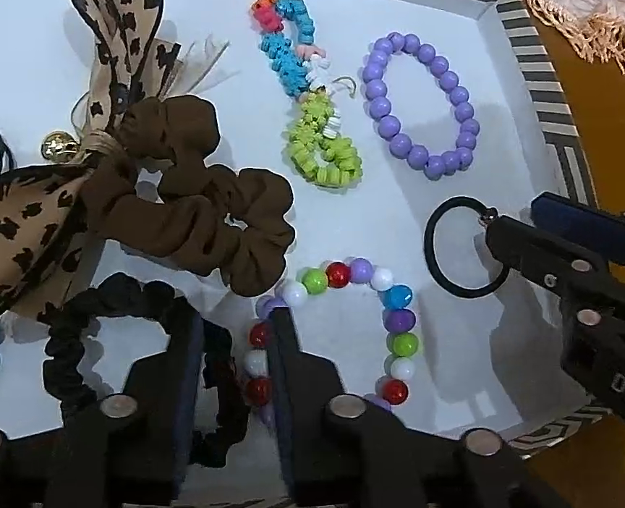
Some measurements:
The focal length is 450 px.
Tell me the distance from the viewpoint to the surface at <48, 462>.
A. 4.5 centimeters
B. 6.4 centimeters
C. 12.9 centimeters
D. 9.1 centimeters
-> B. 6.4 centimeters
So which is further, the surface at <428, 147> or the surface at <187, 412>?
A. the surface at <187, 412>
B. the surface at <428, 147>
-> B. the surface at <428, 147>
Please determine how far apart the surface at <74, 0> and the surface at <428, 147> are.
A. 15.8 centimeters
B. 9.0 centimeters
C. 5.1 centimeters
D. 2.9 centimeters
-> A. 15.8 centimeters
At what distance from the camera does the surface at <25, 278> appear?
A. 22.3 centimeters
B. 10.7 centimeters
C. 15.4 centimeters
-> B. 10.7 centimeters
